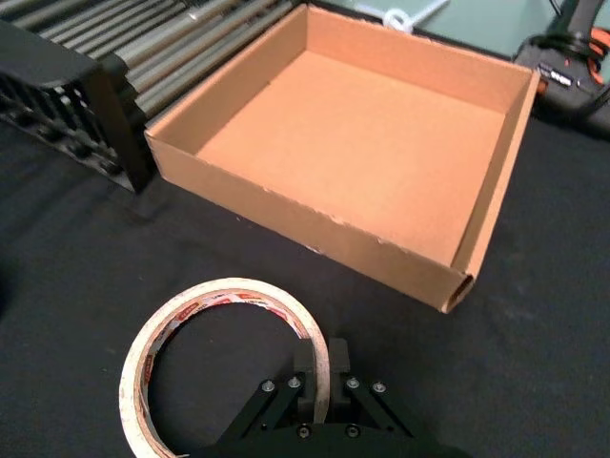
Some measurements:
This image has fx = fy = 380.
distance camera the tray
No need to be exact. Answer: I'd say 11 inches.
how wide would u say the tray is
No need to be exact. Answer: 8 inches, roughly.
